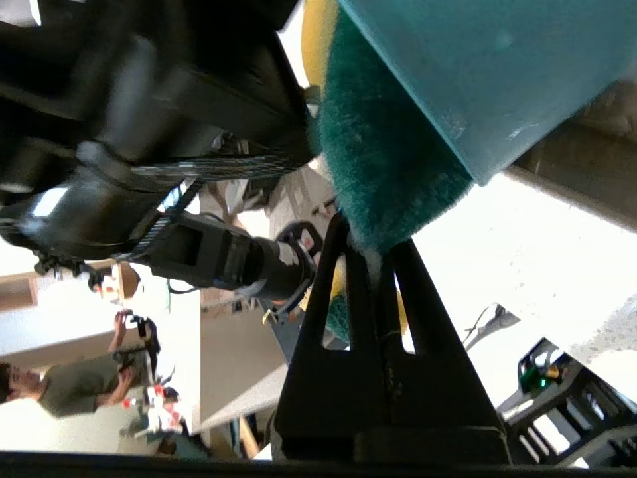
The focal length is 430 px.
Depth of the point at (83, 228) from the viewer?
0.193 metres.
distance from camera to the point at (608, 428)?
Roughly 0.840 metres from the viewpoint.
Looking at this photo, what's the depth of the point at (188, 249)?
0.473 metres.
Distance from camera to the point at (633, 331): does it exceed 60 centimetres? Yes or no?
No
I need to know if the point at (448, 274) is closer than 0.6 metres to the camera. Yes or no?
Yes
